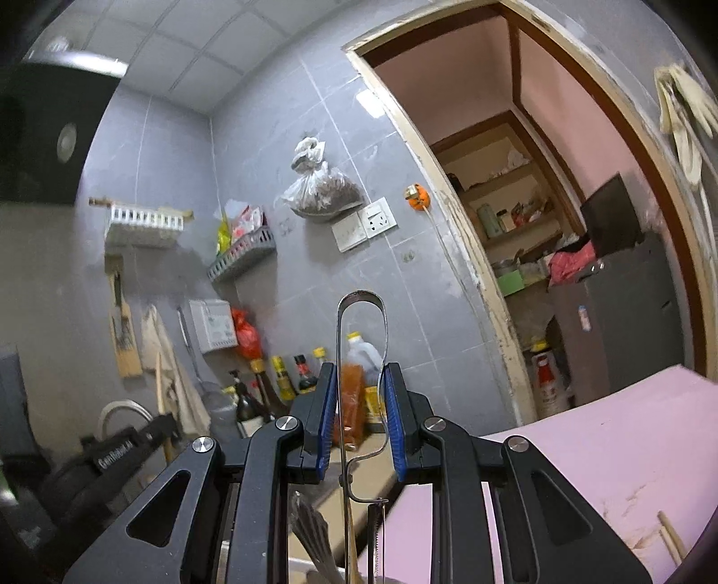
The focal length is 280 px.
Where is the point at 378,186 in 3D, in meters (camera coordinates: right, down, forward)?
(0.058, -0.301, 0.686)

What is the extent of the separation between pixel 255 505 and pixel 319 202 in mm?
690

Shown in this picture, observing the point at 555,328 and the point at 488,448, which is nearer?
the point at 488,448

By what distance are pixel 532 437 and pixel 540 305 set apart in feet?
5.262

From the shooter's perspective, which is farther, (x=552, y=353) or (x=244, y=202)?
(x=552, y=353)

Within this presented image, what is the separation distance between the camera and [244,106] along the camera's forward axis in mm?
958

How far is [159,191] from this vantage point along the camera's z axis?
29.64 inches

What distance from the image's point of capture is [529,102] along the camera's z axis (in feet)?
3.780

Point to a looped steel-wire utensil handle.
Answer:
(362, 342)

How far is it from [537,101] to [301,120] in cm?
140.9

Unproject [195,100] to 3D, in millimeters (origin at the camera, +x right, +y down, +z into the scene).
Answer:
(-813, -1014, 947)

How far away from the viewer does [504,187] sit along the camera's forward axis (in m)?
1.667

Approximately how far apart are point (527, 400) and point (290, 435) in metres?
0.667

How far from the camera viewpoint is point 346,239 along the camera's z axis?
0.724 meters

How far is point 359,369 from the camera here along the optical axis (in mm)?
613

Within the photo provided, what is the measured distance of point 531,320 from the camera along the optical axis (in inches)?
62.73

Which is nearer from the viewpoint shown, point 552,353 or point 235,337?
point 235,337

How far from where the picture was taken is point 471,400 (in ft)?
1.946
